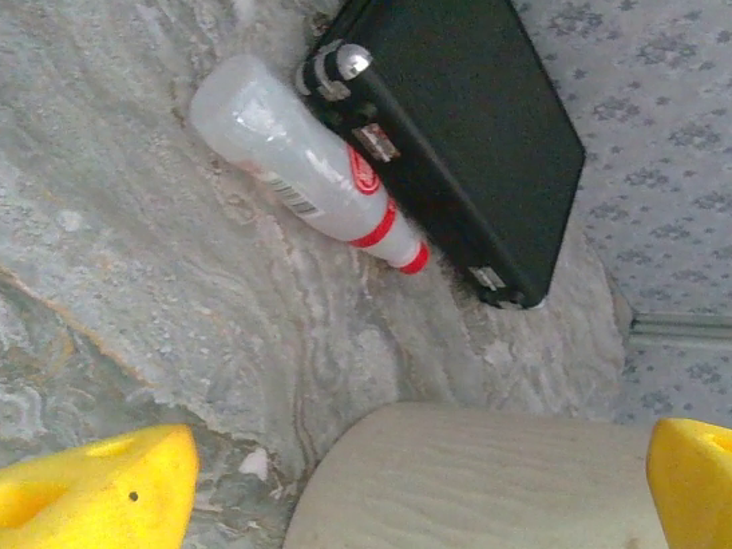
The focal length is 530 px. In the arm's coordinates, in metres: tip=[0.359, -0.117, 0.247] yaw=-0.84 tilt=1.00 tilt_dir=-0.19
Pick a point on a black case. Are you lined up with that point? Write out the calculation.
Black case: at (424, 72)
Going straight down, the gripper lands at: (28, 360)
Offset right in the picture ~ 0.202 m
Offset up in the picture ~ 0.186 m
Picture right, in the arm's axes = (cos(yaw), sin(yaw)) = (cos(-0.84), sin(-0.84)) = (0.667, -0.745)
Picture up, in the arm's axes = (-sin(yaw), cos(yaw)) = (0.745, 0.667)
Move = offset right * picture right + offset up * picture up = 0.202 * (0.667, -0.745) + 0.186 * (0.745, 0.667) = (0.273, -0.026) m
Goal = tip + move = (0.359, -0.117) + (0.273, -0.026) = (0.632, -0.143) m
Distance to move = sqrt(0.273**2 + (-0.026)**2) = 0.274 m
Lined up (within 0.02 m)? 0.274 >= 0.02, so no
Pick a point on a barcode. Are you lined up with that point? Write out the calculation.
Barcode: at (291, 197)
Going straight down, the gripper lands at: (28, 360)
Offset right in the picture ~ 0.120 m
Offset up in the picture ~ 0.090 m
Picture right, in the arm's axes = (cos(yaw), sin(yaw)) = (cos(-0.84), sin(-0.84)) = (0.667, -0.745)
Picture up, in the arm's axes = (-sin(yaw), cos(yaw)) = (0.745, 0.667)
Move = offset right * picture right + offset up * picture up = 0.120 * (0.667, -0.745) + 0.090 * (0.745, 0.667) = (0.147, -0.029) m
Goal = tip + move = (0.359, -0.117) + (0.147, -0.029) = (0.506, -0.146) m
Distance to move = sqrt(0.147**2 + (-0.029)**2) = 0.150 m
Lined up (within 0.02 m)? 0.150 >= 0.02, so no
